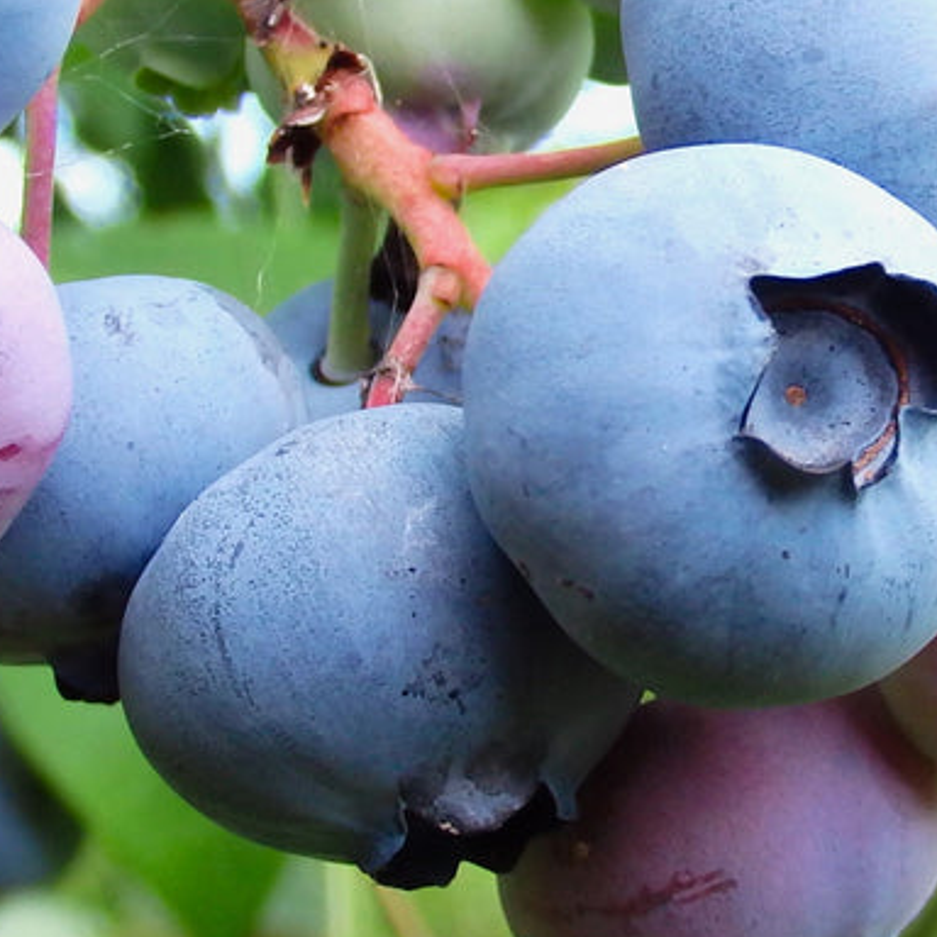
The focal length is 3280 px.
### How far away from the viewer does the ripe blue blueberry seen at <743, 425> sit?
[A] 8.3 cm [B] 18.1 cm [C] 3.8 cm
A

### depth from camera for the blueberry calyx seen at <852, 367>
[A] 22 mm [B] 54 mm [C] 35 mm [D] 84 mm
D

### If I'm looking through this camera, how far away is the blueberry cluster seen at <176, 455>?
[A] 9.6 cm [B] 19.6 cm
A

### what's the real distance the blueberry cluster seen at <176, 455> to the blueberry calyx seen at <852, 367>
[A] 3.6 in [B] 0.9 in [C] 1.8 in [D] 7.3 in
B

